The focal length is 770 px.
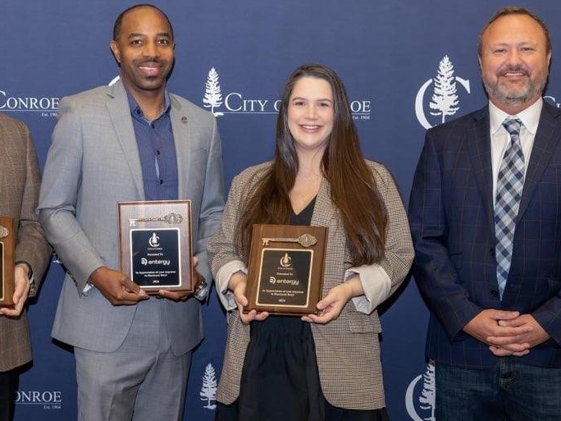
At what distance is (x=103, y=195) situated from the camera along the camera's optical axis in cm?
306

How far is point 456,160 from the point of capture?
311 centimetres

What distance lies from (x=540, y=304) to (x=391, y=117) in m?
1.27

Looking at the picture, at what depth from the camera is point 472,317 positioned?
9.64ft

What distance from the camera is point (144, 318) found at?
311 centimetres

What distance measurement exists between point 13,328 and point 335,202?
1.35 m

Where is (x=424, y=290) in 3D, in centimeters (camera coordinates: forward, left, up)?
(311, -57, -32)

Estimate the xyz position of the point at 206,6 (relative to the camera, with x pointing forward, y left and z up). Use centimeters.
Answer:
(375, 37, 101)

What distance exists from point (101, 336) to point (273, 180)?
932 millimetres

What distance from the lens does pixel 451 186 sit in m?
3.08

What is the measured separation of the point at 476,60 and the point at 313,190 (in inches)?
55.7

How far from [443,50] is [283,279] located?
5.69 ft

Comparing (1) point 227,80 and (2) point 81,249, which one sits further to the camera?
(1) point 227,80

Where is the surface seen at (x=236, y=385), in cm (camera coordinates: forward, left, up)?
(284, 16, -64)

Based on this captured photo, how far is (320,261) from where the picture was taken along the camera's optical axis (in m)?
2.74

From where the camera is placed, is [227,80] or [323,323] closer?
[323,323]

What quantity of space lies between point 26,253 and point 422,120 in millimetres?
2047

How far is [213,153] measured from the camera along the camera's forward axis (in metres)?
3.33

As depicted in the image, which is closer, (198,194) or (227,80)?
(198,194)

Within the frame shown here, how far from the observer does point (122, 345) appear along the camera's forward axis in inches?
121

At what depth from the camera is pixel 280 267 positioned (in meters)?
2.73
